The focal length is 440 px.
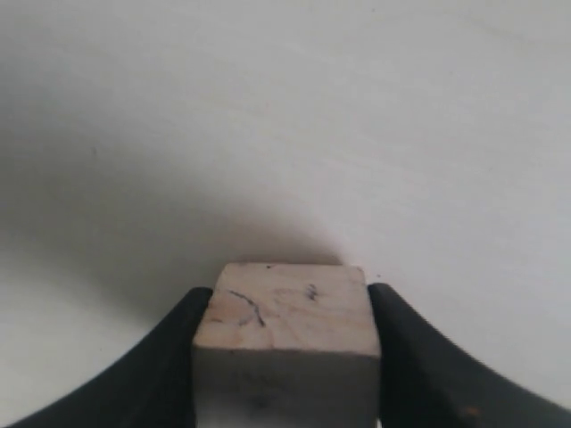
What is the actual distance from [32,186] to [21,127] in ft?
0.058

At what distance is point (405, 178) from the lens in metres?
0.122

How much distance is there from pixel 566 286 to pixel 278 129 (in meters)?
0.094

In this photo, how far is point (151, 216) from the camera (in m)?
0.133

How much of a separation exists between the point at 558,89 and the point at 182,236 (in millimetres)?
110

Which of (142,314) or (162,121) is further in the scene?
(142,314)

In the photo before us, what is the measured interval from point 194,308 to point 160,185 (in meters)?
0.044

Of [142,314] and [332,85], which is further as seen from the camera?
[142,314]

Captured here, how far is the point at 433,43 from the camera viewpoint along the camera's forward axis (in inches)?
4.34

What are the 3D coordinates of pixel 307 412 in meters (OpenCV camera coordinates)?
(0.004, 0.034, 0.071)

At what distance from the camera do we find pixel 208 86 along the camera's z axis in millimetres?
119

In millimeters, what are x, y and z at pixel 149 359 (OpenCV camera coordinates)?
(-24, 29, 79)

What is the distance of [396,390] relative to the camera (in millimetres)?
85

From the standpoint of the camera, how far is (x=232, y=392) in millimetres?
70

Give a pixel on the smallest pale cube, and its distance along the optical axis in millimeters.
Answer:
(283, 308), 102 millimeters

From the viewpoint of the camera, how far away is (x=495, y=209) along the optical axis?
0.402 ft

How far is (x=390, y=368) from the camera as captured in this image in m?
0.089

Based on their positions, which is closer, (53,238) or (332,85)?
(332,85)
